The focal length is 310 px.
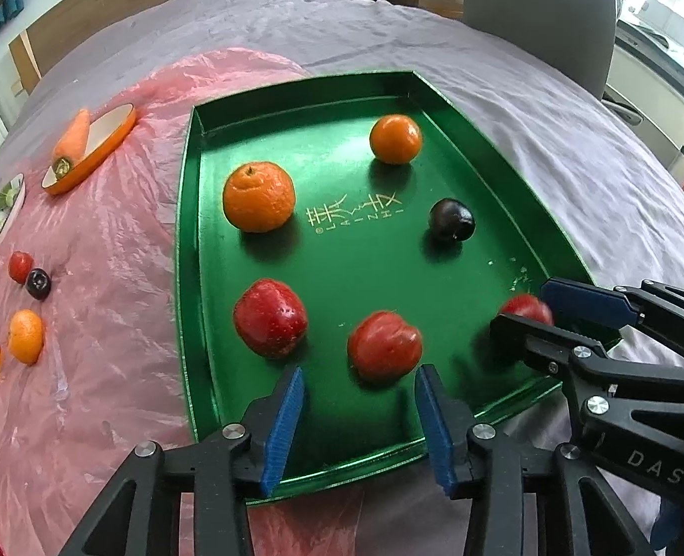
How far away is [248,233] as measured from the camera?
0.620 feet

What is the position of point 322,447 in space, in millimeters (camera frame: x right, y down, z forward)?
(-10, 78, 127)

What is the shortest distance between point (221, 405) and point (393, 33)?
59.8cm

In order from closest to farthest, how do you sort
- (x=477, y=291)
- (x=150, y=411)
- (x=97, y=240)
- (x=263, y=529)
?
(x=263, y=529)
(x=150, y=411)
(x=477, y=291)
(x=97, y=240)

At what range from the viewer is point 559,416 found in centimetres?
12.4

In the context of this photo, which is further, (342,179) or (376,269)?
(342,179)

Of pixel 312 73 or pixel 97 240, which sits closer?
pixel 97 240

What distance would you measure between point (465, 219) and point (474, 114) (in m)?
0.173

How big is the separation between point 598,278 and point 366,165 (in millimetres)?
192

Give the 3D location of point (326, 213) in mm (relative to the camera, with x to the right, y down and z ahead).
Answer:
(-10, -41, 195)

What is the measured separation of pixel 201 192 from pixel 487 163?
217 mm

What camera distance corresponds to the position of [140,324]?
15.6cm

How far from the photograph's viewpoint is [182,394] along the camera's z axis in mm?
138

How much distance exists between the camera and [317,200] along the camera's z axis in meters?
0.202

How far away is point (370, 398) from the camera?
0.139m

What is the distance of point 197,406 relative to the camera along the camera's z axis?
0.113m

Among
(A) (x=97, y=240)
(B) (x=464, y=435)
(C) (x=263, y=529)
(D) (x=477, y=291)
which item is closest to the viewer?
(B) (x=464, y=435)

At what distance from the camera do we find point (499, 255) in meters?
0.180

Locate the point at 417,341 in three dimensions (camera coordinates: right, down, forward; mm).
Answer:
(33, 27, 129)

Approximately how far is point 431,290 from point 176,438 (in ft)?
0.528

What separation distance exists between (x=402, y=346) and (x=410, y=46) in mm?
473

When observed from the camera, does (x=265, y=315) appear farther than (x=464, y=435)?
Yes

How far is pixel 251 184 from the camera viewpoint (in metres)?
0.160
